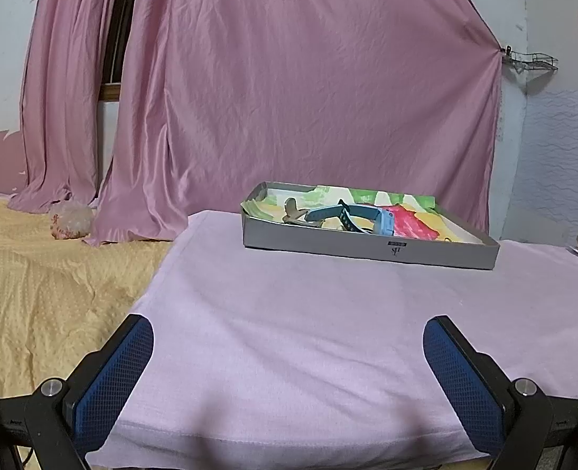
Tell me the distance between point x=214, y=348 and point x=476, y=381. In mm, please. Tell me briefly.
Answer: It comes to 170 millimeters.
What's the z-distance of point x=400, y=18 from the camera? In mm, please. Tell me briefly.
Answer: Its depth is about 1021 millimeters.
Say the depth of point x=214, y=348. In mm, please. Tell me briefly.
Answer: 203 millimeters from the camera.
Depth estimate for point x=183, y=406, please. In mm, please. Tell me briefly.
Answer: It's 153 millimeters away.
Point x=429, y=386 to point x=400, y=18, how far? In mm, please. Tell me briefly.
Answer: Straight line: 1315 millimeters.
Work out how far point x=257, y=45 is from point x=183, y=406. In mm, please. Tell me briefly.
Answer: Approximately 1181 millimeters.
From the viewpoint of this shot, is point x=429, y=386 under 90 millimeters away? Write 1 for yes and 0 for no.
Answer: 0
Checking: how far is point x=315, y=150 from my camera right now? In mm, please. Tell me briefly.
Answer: Roughly 1157 millimeters.
